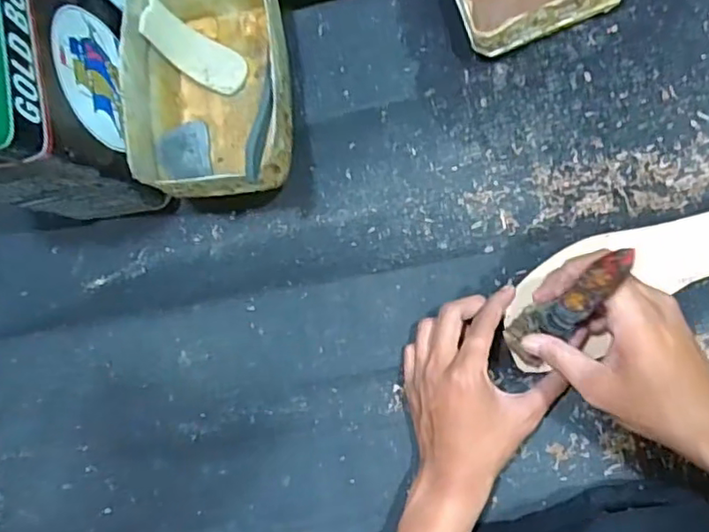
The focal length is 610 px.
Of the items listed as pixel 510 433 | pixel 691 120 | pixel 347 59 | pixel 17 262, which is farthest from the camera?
pixel 17 262

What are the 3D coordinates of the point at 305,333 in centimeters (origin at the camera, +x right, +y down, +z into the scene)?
(-4.1, 5.9, 52.3)

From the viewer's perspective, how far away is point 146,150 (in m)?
0.518

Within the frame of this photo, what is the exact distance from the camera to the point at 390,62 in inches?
21.03

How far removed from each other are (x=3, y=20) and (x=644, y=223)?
460 mm

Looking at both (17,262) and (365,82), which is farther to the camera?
(17,262)

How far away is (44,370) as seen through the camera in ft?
1.915

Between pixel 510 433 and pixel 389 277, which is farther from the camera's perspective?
pixel 389 277

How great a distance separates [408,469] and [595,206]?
26.6cm

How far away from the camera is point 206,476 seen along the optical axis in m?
0.530

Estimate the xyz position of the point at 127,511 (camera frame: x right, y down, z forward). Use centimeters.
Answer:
(-19.9, 21.8, 54.3)

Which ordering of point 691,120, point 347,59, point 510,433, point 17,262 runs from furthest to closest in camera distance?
point 17,262 → point 347,59 → point 691,120 → point 510,433

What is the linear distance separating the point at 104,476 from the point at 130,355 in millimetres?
110

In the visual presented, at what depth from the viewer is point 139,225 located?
2.010 feet

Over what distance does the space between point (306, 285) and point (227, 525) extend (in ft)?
0.713

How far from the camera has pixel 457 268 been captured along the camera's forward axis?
499mm

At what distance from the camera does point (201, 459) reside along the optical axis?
53.5 cm

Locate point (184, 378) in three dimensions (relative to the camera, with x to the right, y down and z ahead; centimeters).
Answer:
(-14.8, 10.0, 54.7)

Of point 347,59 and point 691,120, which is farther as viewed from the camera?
point 347,59

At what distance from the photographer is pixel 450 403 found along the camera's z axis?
0.428 metres

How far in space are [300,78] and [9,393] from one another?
39.3 centimetres

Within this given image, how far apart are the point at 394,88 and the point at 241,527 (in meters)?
0.396

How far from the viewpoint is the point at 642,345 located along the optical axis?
1.127 ft
